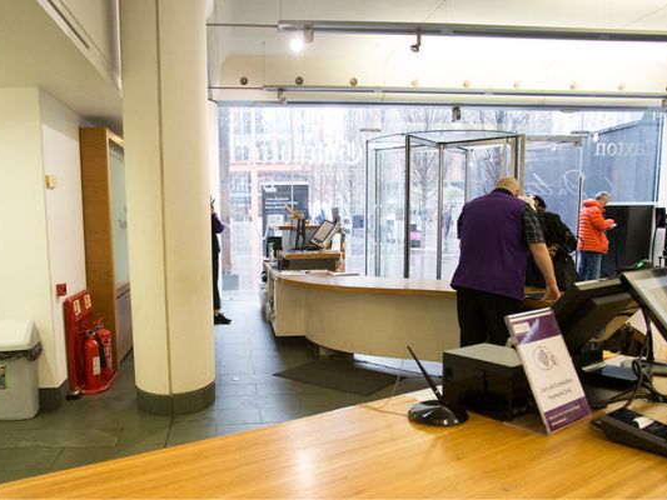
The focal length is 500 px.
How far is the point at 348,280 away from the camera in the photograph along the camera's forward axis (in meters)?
4.70

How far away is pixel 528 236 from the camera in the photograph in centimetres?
321

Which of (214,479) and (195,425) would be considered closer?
(214,479)

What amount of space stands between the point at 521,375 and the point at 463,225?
6.99 ft

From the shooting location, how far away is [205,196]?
12.1 ft

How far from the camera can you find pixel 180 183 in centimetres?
352

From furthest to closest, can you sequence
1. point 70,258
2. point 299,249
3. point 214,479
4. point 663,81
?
point 663,81 > point 299,249 > point 70,258 > point 214,479

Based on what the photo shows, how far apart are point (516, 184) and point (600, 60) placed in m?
5.14

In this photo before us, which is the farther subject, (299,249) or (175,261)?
(299,249)

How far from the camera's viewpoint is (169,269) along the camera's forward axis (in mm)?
3554

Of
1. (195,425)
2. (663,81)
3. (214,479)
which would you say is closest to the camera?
(214,479)

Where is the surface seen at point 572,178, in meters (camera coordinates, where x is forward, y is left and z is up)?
(8.12, -3.95, 1.19)

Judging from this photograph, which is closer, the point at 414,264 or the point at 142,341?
the point at 142,341

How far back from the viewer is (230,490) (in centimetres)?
116

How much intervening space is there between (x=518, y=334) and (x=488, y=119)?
25.3ft

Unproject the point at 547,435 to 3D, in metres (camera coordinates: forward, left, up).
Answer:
(1.41, -0.61, -0.53)

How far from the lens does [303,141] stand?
27.5 ft

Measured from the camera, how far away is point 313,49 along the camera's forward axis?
22.0ft

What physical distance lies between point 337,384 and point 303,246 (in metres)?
2.32

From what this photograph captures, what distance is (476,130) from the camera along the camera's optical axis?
6.34 meters

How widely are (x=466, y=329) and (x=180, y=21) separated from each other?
9.66 feet

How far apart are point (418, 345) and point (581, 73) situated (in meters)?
5.35

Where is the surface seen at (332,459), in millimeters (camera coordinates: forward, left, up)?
(1299, 3, -550)
